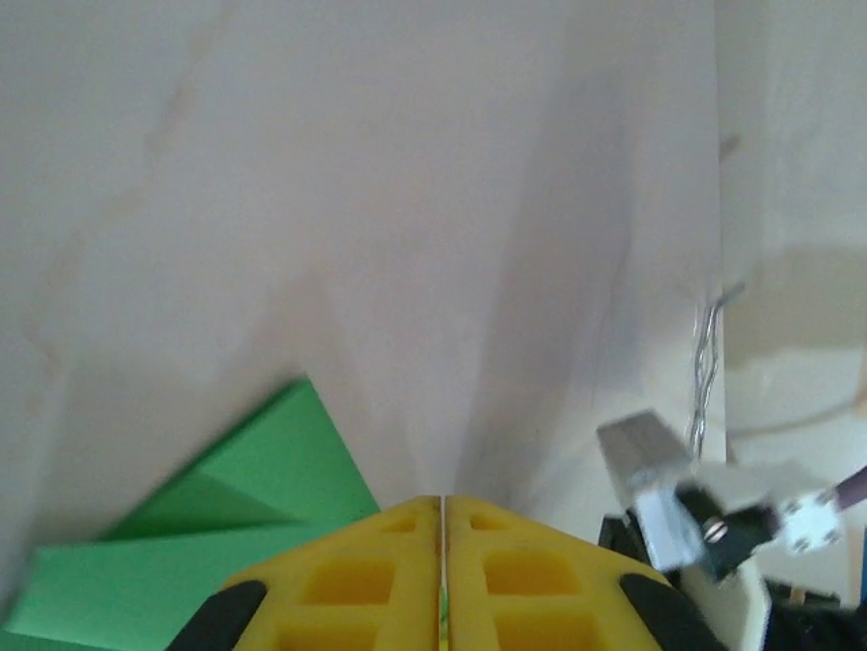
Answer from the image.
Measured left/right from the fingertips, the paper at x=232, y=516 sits 55 millimetres to the left.
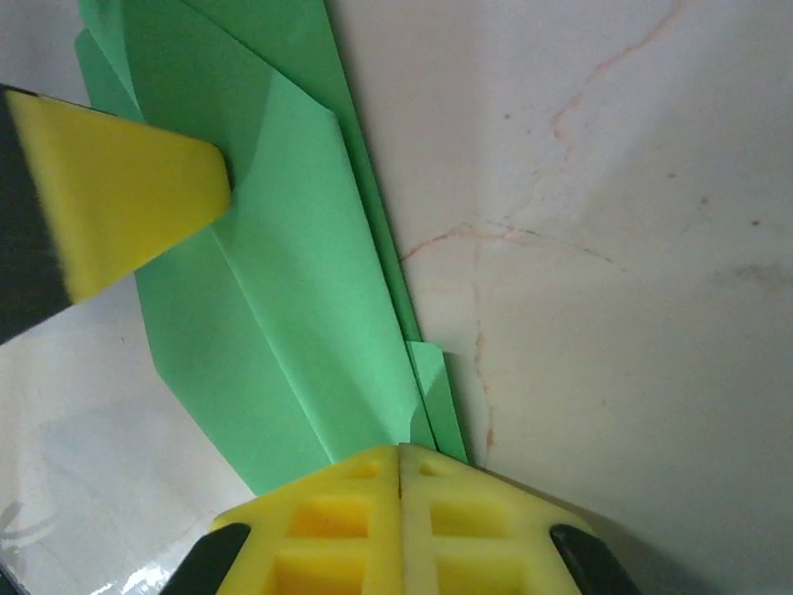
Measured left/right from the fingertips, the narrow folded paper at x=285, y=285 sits 25 millimetres to the left.
